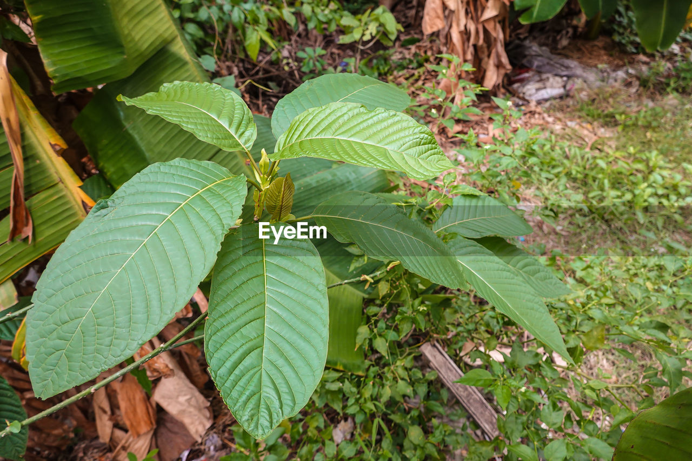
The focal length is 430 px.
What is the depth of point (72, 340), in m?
0.27
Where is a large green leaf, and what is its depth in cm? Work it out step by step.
Position in the image: (128, 271)
Edge pixels: (32, 385), (221, 167)
Size in pixels = √((221 - 32)² + (385 - 167)²) = 289 px
Actual size ≈ 19.0 cm
Distance = focal length · actual size / size in pixels = 430 · 19.0 / 289 = 28.3 cm
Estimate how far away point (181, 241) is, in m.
0.29
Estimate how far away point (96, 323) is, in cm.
27.4
